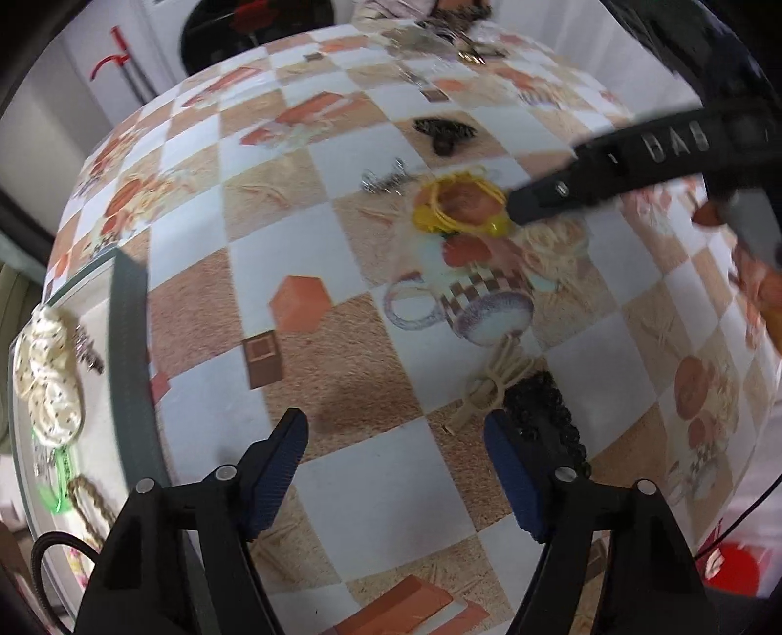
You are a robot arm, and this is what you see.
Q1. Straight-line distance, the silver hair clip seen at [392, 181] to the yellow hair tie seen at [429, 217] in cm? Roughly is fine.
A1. 4cm

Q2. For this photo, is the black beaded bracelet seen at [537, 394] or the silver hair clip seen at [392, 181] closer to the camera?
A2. The black beaded bracelet

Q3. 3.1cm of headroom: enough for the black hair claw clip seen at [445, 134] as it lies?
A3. Yes

